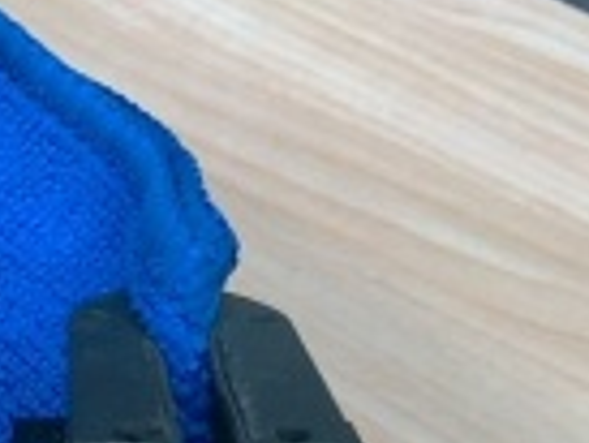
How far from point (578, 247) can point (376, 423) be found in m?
0.082

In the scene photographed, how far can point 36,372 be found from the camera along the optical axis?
0.306 ft

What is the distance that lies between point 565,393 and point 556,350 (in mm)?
12

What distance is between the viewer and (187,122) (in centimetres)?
27.4

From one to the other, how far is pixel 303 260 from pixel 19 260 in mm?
160

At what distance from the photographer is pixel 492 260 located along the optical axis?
10.42 inches

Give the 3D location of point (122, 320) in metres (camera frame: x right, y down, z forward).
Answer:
(-0.017, 0.010, 0.090)

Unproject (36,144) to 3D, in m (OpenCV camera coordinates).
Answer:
(-0.029, -0.009, 0.103)

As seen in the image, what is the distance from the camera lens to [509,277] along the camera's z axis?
0.861 ft

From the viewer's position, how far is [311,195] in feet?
0.875

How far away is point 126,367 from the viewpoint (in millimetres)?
81

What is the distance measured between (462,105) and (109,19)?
0.361ft

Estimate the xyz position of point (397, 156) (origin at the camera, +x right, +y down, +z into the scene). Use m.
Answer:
(0.027, -0.018, 0.281)

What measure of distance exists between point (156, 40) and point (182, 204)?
0.671 feet

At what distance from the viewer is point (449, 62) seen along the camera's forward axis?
309mm

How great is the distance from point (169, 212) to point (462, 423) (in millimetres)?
154

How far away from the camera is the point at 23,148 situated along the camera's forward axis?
10.2 cm

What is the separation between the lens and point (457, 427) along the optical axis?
0.762 ft
